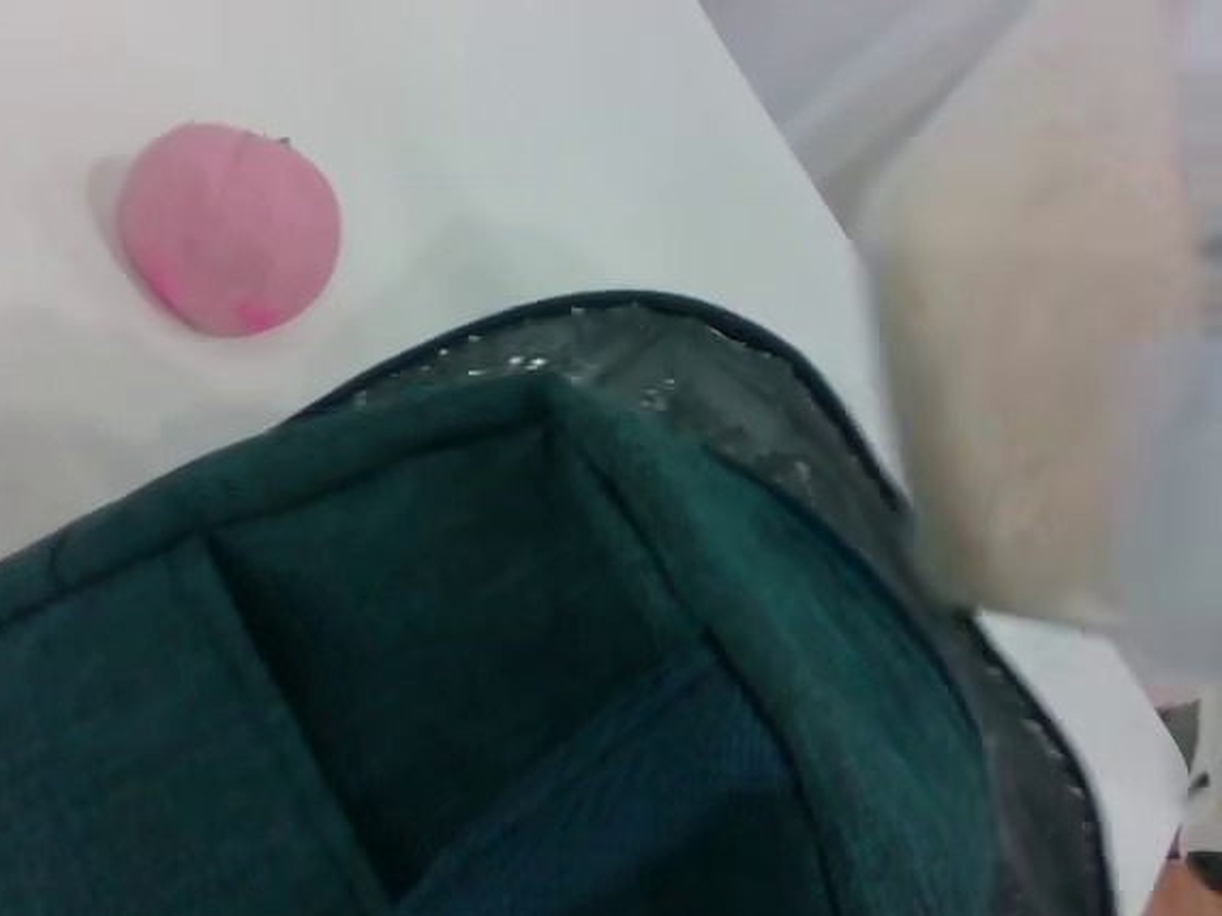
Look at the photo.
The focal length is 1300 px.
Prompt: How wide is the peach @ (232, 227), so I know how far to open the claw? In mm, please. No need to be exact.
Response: approx. 68 millimeters

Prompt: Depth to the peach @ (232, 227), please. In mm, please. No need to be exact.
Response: approx. 394 millimeters

